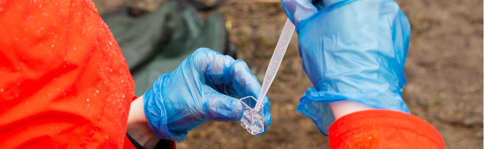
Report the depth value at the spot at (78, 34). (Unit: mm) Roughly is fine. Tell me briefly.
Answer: It's about 430 millimeters away.
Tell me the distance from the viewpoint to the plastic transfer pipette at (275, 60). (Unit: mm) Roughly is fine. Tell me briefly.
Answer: Looks like 516 millimeters.
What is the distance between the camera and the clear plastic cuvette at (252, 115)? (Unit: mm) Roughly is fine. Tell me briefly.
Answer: That's 523 millimeters.
